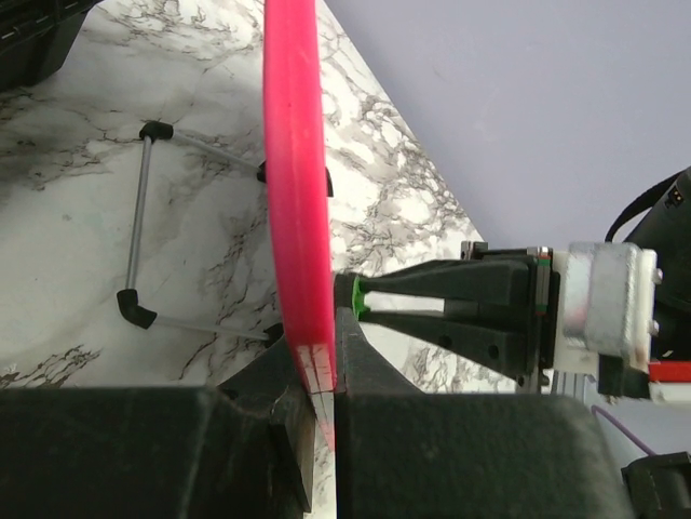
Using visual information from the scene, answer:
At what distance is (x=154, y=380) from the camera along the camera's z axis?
9.34 inches

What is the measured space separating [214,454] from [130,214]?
0.269 m

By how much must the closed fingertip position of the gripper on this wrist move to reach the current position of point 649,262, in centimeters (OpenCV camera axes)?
(11.8, -2.0, 0.5)

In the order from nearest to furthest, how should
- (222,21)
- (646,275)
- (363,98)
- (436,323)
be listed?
(646,275) < (436,323) < (222,21) < (363,98)

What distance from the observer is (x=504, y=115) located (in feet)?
2.024

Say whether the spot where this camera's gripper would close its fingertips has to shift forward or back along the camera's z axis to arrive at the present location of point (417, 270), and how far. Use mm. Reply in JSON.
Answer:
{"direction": "forward", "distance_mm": 116}

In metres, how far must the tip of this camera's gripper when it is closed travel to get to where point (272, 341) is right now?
0.165

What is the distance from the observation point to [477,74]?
611 millimetres

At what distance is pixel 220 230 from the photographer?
0.315 meters

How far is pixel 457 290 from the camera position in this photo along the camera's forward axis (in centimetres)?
23.7

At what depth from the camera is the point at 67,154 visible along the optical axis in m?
0.258

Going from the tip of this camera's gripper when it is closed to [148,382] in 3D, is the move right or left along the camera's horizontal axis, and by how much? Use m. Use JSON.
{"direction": "left", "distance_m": 0.105}

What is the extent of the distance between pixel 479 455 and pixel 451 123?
0.683 meters

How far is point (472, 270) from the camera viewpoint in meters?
0.231

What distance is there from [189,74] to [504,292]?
12.57 inches

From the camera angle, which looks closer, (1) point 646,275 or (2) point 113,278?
(1) point 646,275

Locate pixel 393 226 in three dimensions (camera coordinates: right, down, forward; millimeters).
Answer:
(53, -45, 495)

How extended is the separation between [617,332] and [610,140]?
0.529 metres

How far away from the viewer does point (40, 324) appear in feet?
0.691

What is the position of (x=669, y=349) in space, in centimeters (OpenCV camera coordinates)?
(18.3, 4.8, 23.8)

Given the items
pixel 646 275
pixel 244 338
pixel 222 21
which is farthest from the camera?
pixel 222 21

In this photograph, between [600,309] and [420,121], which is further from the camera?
[420,121]

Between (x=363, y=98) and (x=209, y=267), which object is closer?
(x=209, y=267)

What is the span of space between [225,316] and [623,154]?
57.1 centimetres

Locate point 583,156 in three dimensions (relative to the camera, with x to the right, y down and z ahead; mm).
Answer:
(333, -153, 594)

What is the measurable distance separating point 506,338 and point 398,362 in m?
0.199

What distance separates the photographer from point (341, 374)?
3.40 inches
